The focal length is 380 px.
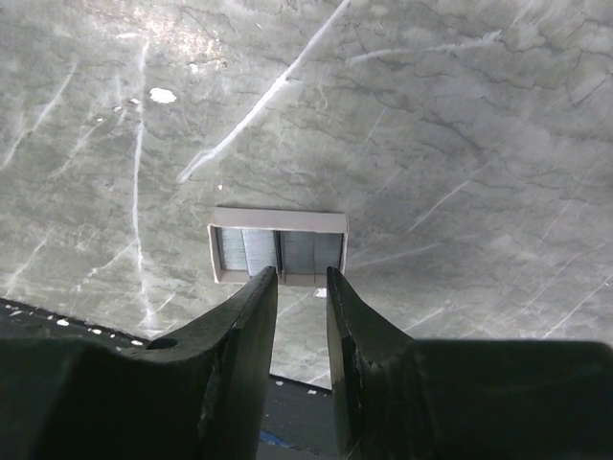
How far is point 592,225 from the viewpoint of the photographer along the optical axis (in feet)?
0.499

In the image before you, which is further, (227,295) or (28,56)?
(227,295)

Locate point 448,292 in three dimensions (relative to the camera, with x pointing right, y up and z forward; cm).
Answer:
(6.3, -3.0, 17.6)

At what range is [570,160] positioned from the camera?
0.137 m

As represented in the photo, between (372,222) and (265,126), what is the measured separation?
0.057m

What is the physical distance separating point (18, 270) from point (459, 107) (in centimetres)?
20.6

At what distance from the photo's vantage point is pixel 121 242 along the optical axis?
6.52 inches

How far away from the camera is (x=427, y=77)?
0.122 meters

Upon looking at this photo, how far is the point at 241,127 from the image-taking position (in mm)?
134

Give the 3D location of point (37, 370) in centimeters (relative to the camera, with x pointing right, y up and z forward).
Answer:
(-2.4, -1.2, 3.3)

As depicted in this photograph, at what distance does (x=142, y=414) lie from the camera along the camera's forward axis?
0.150 feet

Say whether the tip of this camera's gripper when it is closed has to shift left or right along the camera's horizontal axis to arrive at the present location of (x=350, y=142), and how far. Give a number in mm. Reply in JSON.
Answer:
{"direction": "right", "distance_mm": 18}

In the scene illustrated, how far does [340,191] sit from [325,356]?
4.08 inches

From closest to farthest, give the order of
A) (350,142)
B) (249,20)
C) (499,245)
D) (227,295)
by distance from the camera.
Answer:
(249,20)
(350,142)
(499,245)
(227,295)

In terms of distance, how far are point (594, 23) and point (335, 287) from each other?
0.364 feet

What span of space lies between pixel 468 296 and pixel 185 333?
5.46 inches

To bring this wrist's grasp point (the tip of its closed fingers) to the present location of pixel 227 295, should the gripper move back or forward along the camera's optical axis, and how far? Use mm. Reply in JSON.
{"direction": "forward", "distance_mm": 33}

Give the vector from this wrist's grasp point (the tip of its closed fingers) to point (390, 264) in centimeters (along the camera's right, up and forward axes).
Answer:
(3.9, 0.3, 1.8)

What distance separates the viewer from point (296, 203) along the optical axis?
15.1 cm

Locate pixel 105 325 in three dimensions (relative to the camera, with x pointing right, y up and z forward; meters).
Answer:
(-0.110, -0.052, 0.198)

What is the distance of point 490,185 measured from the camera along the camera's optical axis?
14.3cm

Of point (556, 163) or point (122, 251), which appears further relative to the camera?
point (122, 251)

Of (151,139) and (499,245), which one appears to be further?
(499,245)

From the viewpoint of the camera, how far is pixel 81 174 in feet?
0.481

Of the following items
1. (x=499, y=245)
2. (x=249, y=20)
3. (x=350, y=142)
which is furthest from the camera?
(x=499, y=245)

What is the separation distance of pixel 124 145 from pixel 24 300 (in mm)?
114

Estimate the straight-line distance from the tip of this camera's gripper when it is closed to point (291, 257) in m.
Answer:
0.017
